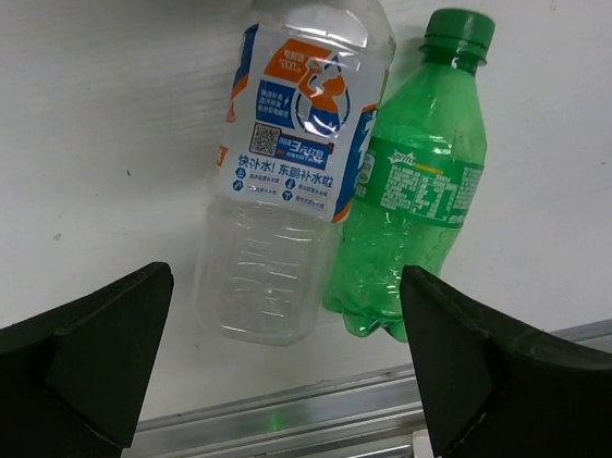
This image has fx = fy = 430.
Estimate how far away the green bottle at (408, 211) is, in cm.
20.2
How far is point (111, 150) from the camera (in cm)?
23.2
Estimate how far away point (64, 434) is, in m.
0.086
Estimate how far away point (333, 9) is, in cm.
16.7
